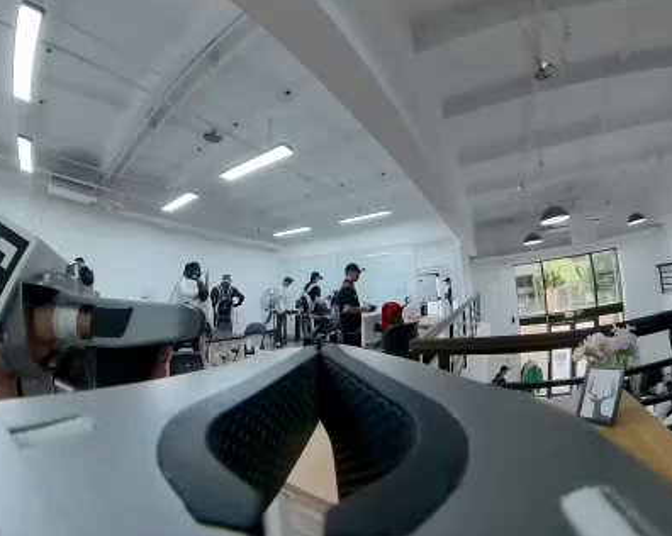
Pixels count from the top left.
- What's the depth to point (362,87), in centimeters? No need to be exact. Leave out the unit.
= 96
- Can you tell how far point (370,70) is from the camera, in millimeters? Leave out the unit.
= 869
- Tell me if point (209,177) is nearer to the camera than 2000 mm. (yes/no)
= no
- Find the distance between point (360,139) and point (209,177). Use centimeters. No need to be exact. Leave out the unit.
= 320
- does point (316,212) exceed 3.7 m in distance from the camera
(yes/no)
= yes
